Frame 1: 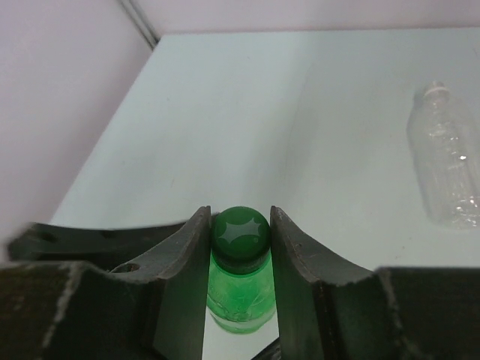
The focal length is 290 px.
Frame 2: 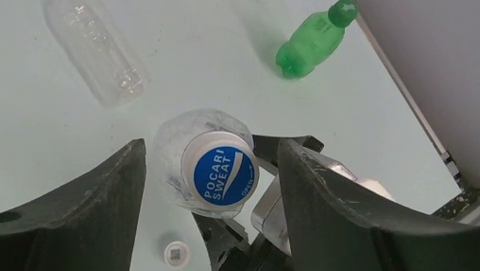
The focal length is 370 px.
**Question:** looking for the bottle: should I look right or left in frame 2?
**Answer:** right

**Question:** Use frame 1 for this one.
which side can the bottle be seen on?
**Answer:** right

